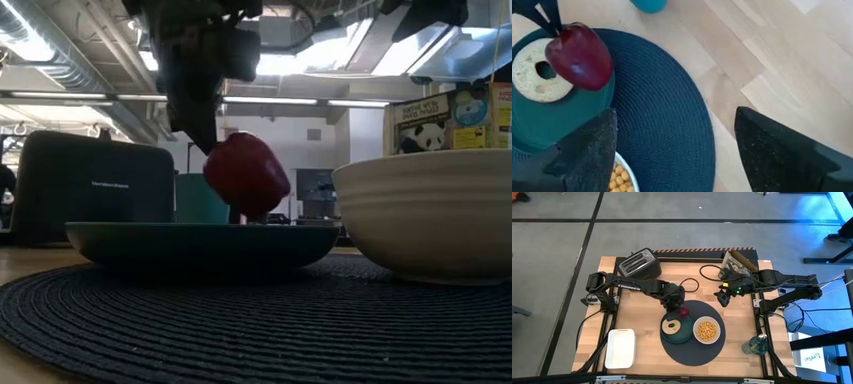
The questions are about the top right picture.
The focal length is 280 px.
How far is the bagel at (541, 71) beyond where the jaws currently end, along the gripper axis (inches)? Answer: 12.2 in.
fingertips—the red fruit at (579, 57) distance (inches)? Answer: 9.3 in.
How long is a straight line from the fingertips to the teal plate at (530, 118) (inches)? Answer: 14.4 in.
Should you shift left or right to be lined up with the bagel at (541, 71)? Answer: Left.
